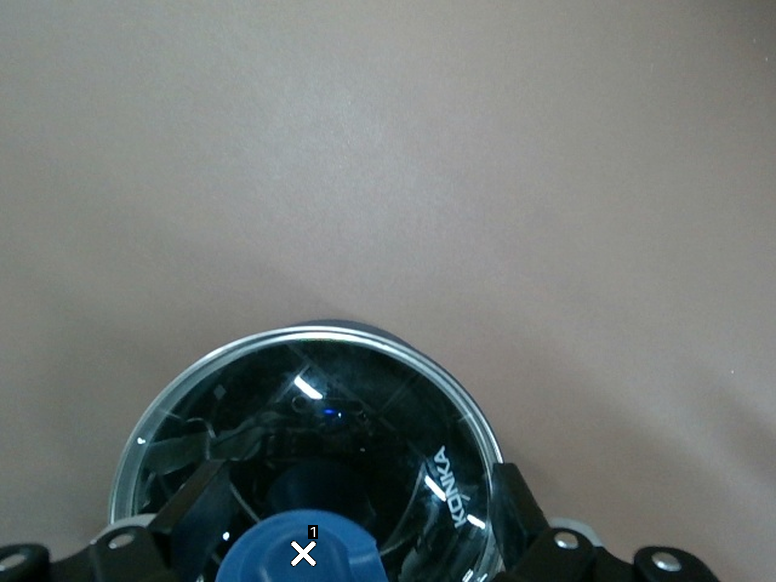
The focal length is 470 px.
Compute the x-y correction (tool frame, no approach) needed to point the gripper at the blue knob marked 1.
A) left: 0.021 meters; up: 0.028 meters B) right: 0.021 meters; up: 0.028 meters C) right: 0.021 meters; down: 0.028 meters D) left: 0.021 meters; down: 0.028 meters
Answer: D) left: 0.021 meters; down: 0.028 meters
